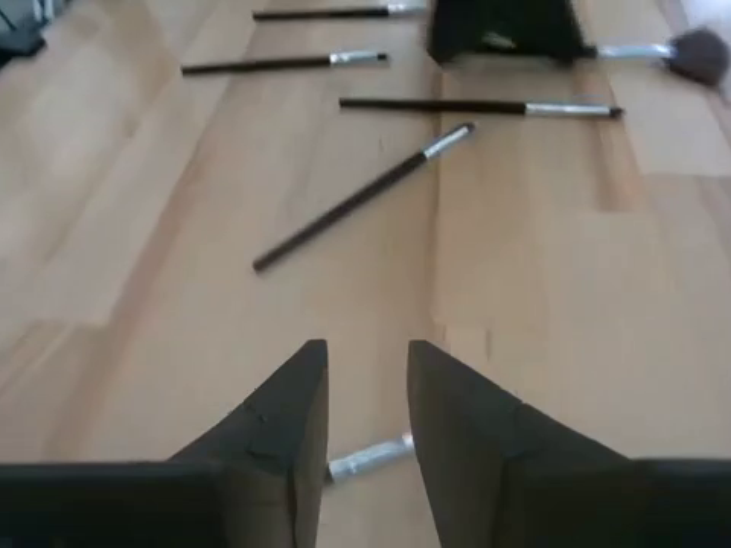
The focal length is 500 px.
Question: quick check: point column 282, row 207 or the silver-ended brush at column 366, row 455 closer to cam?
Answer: The silver-ended brush at column 366, row 455

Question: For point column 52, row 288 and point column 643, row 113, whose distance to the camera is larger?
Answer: Point column 643, row 113

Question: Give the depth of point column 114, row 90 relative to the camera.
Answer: 327 millimetres

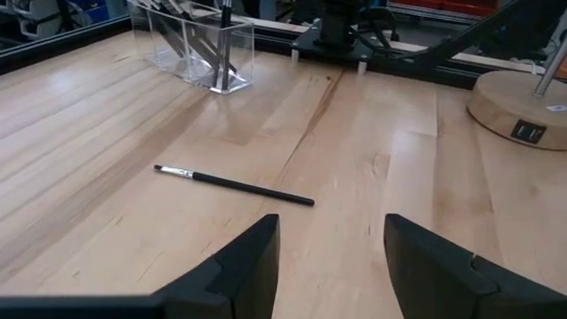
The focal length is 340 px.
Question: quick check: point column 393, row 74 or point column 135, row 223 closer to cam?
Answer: Point column 135, row 223

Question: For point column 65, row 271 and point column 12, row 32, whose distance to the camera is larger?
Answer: Point column 12, row 32

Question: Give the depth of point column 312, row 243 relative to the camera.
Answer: 239 millimetres

